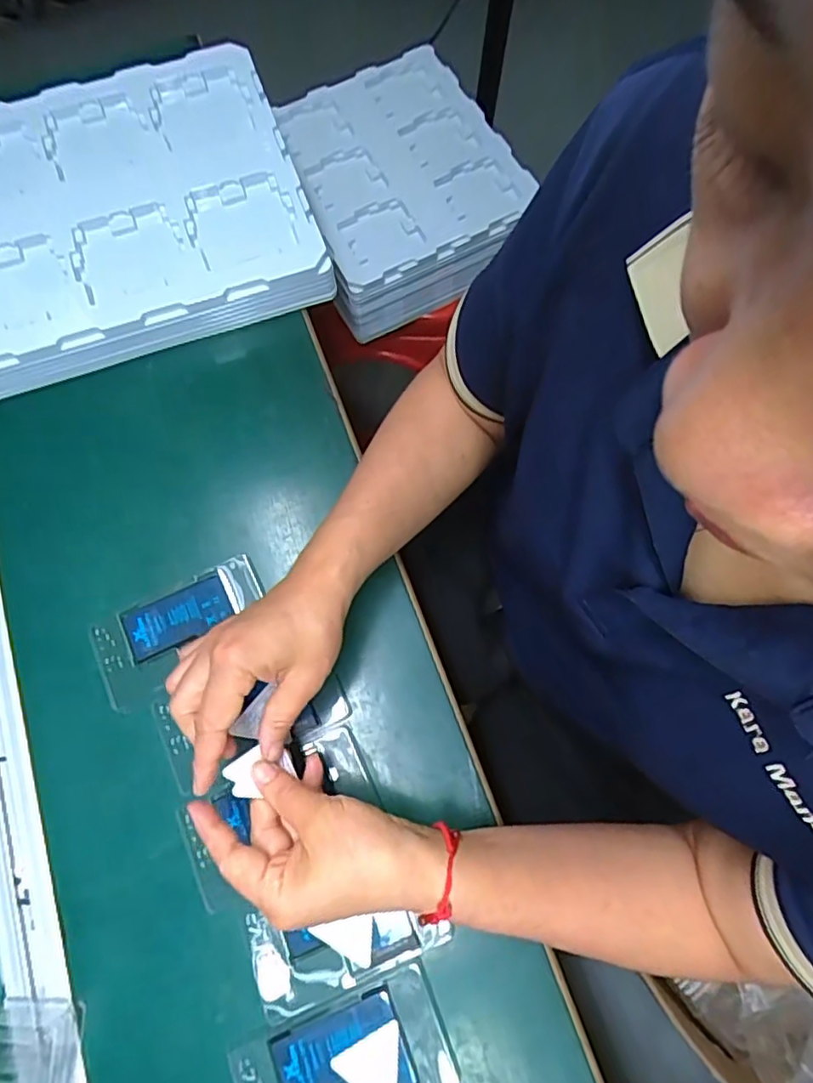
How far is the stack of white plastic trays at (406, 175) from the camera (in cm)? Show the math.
Endpoints: (360, 71), (459, 298)
True size ≈ 33.9 cm
Size in the image = √((459 - 360)² + (298 - 71)²) = 248 px
Focal length ≈ 600 px
Distance = focal length × true size / size in the image = 600 × 33.9 / 248 = 82.0 cm
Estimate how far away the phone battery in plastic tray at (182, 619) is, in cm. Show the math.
Endpoints: (100, 672), (260, 591)
True size ≈ 13.5 cm
Size in the image = √((260 - 100)² + (672 - 591)²) = 179 px
Distance = focal length × true size / size in the image = 600 × 13.5 / 179 = 45.3 cm
